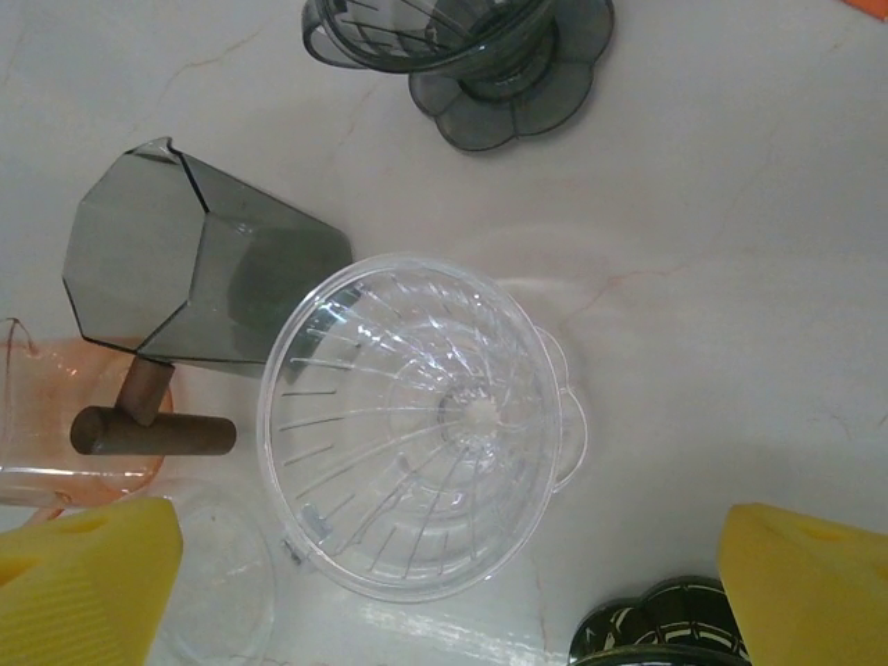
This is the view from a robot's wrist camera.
Give me the side offset to the orange-tinted cup at 53,378, measured from the fingertips. A rough figure will do.
Answer: Left: 266 millimetres
Would the orange-tinted cup at 53,378 remain out ahead of the end effector after it moves 120 millimetres forward?
Answer: Yes
